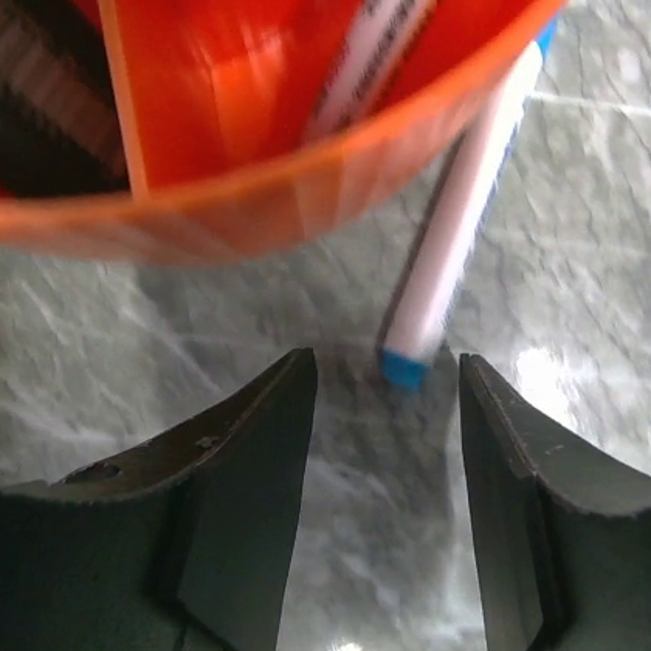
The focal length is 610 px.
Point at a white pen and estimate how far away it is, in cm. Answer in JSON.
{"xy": [414, 337], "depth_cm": 15.4}
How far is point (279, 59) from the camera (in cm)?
15.2
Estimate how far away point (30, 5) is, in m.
0.072
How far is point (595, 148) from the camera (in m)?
0.168
